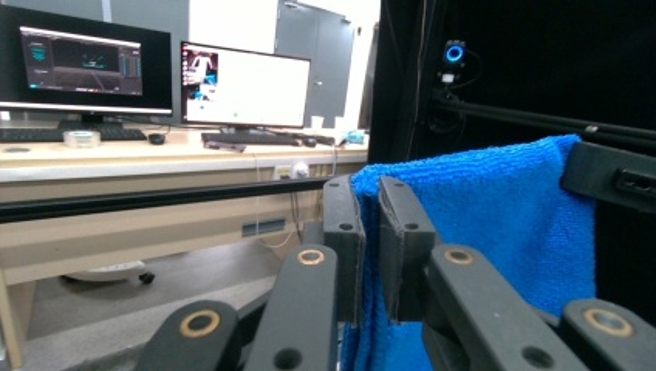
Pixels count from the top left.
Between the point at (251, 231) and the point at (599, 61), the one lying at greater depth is the point at (251, 231).
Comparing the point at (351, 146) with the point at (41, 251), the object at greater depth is the point at (351, 146).
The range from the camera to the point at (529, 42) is 1105 mm.
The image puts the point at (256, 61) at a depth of 1611 mm.
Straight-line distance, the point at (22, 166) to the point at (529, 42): 1616 mm.
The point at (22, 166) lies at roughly 964 mm from the camera.
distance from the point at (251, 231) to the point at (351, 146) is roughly 670 mm
